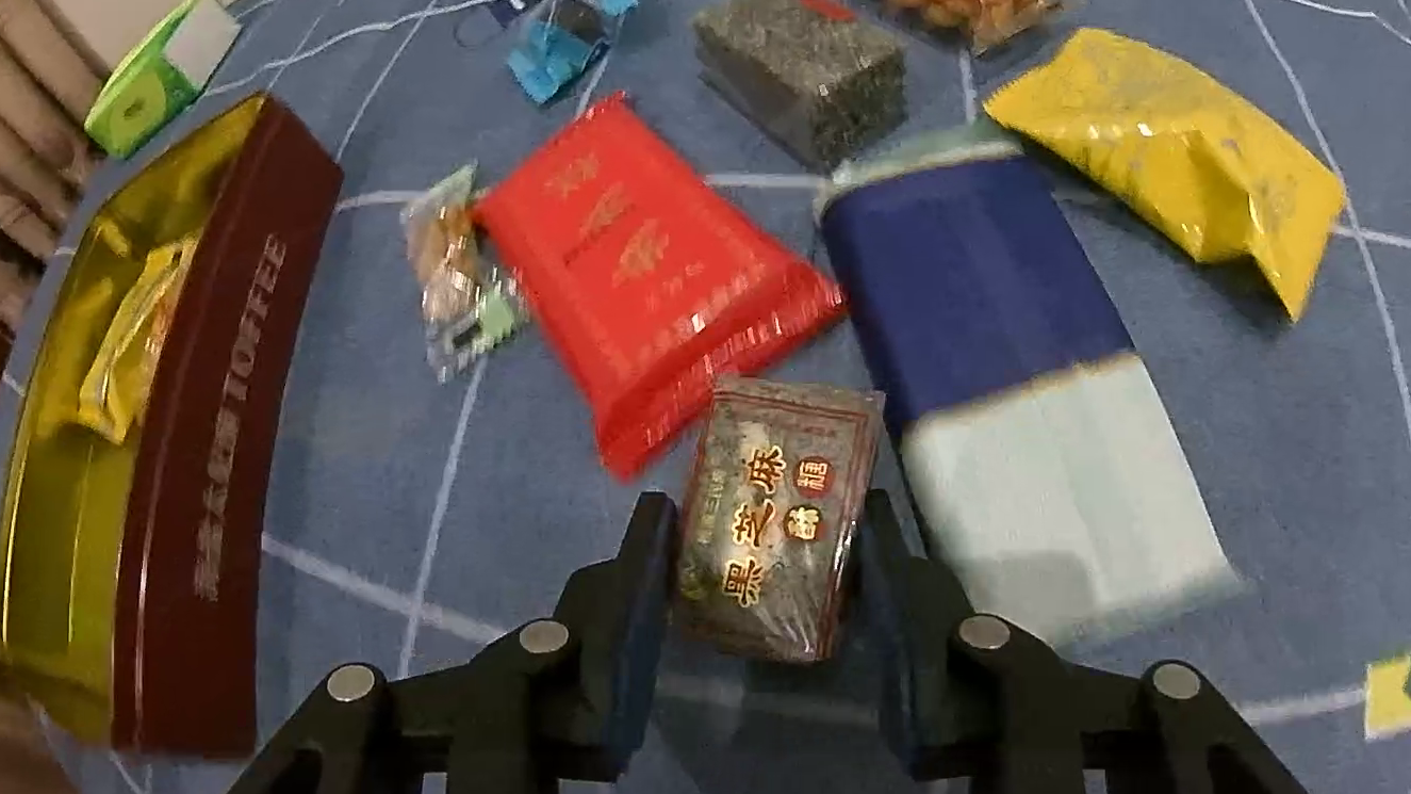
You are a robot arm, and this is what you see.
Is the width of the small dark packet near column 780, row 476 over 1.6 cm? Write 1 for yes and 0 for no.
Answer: 1
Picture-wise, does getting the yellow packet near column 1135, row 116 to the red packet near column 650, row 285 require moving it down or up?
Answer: Down.
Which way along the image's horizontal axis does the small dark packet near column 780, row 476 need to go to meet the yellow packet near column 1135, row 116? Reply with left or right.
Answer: Right.
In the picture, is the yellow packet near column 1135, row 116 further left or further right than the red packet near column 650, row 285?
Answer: Right.
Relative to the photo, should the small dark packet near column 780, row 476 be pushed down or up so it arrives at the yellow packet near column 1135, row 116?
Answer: Up.
